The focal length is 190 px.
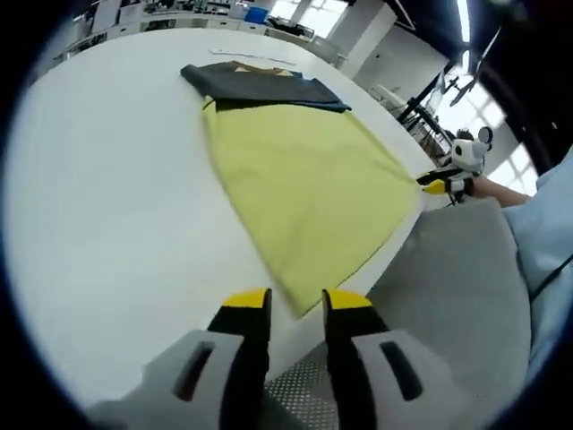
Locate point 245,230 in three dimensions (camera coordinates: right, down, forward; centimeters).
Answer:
(-3.8, 1.5, 14.1)

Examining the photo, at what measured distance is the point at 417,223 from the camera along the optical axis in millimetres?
299

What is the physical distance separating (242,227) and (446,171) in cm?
43.6

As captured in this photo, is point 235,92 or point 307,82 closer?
point 235,92

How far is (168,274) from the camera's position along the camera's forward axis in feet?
0.323

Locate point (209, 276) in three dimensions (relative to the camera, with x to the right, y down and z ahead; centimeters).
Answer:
(-5.7, 4.4, 11.1)

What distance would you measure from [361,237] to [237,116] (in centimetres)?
20.4

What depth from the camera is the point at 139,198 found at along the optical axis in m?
0.110

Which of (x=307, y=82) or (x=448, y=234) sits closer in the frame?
(x=448, y=234)

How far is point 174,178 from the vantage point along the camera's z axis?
133 mm

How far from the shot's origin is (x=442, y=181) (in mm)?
291

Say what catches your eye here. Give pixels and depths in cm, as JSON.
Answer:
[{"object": "blue cloth", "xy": [336, 105], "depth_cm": 35.4}]

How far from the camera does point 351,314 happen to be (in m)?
0.080

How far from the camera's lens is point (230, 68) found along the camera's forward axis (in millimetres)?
267

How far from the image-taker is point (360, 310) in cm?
8.3

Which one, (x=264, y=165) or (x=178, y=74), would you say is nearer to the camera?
(x=264, y=165)

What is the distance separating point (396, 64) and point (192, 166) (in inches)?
207.63

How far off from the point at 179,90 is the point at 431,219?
47.7 cm
